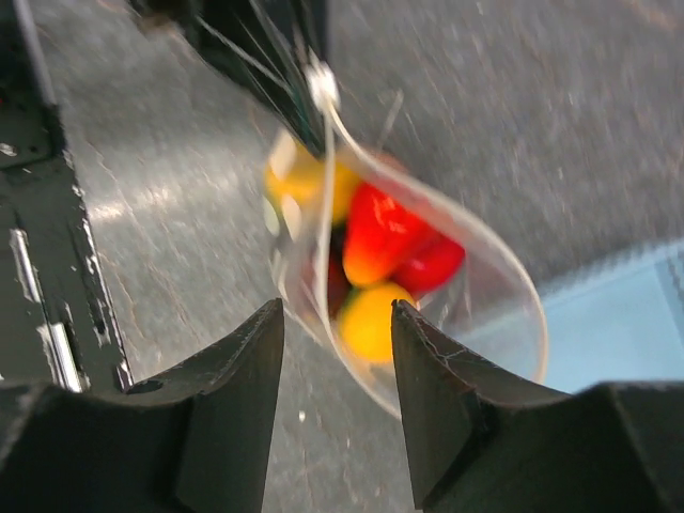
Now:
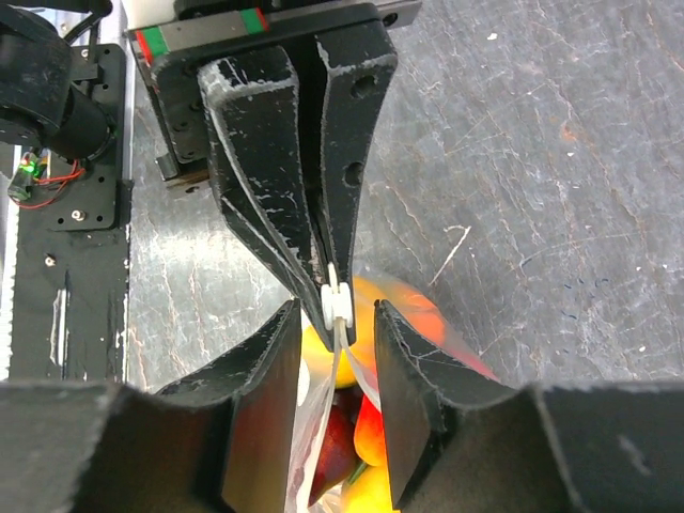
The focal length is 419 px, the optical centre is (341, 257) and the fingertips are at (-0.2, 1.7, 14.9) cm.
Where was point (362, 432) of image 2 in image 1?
[354, 253]
